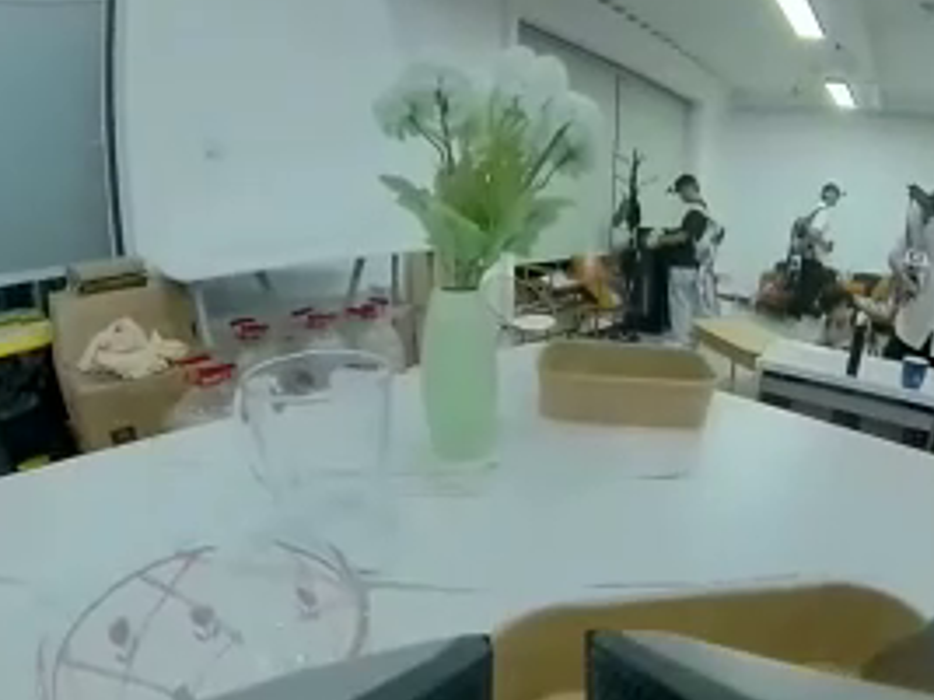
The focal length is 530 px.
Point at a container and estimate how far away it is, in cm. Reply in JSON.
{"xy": [592, 383], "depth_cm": 44.6}
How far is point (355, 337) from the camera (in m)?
2.168
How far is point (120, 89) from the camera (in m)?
1.706
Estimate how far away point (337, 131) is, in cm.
244.8
